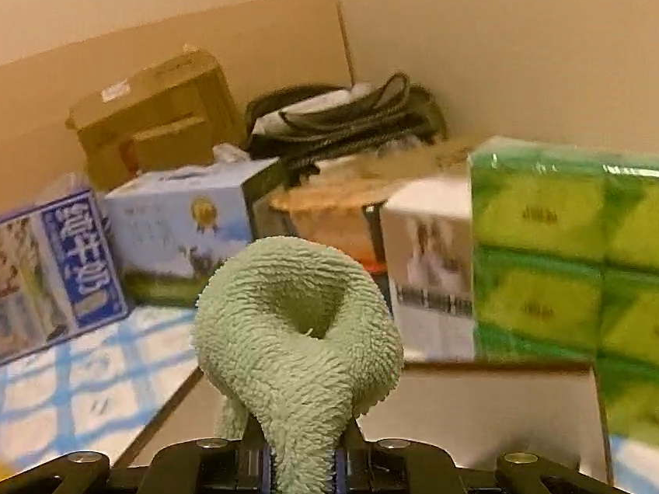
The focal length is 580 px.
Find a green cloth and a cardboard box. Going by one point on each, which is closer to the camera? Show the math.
Green cloth: at (307, 356), depth ≈ 11.8 cm
Cardboard box: at (186, 86), depth ≈ 145.3 cm
Compare the depths: 11.8 < 145.3
Closer: green cloth
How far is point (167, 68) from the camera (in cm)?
147.2
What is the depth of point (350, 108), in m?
1.462
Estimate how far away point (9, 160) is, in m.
1.490
